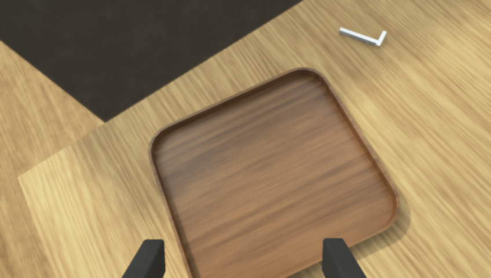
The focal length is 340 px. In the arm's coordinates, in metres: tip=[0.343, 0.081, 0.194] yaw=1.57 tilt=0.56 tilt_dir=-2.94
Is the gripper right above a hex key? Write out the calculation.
Hex key: pixel (364, 38)
Going straight down, the gripper lands at: (267, 261)
Offset right in the picture ~ 0.117 m
Offset up in the picture ~ 0.236 m
Picture right, in the arm's axes = (cos(yaw), sin(yaw)) = (cos(1.57), sin(1.57)) = (0.001, 1.000)
Picture up, in the arm's axes = (-sin(yaw), cos(yaw)) = (-1.000, 0.001)
Move = offset right * picture right + offset up * picture up = 0.117 * (0.001, 1.000) + 0.236 * (-1.000, 0.001) = (-0.236, 0.117) m
Goal = tip + move = (0.343, 0.081) + (-0.236, 0.117) = (0.107, 0.198) m
Distance to move = sqrt((-0.236)**2 + 0.117**2) = 0.263 m
Lined up (within 0.02 m)? 0.263 >= 0.02, so no
